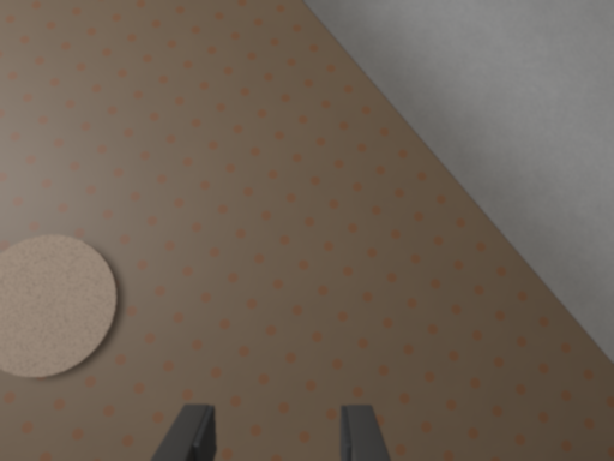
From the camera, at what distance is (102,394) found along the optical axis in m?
0.271

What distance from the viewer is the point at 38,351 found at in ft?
0.890

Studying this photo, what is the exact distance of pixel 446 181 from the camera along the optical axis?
1.041ft

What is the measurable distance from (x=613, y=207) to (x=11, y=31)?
1.543 meters

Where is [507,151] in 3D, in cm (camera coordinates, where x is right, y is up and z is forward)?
(64.7, 25.3, 130.6)

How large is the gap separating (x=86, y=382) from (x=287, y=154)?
8.38 inches

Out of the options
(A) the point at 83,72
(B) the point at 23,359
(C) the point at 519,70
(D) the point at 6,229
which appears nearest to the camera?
(B) the point at 23,359

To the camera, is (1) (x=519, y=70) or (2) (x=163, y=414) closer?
(2) (x=163, y=414)

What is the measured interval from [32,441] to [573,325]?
0.381m

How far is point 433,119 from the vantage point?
4.321 ft

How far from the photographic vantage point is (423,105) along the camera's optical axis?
4.353 ft

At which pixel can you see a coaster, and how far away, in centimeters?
(53, 304), 27.8 centimeters

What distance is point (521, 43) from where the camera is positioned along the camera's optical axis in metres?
1.398

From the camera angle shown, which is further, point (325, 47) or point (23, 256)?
point (325, 47)

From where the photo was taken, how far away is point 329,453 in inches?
10.66

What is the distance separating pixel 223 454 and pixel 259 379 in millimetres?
51

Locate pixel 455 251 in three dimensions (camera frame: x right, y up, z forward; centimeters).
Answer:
(11.2, -1.6, 30.6)

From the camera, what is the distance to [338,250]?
301 mm
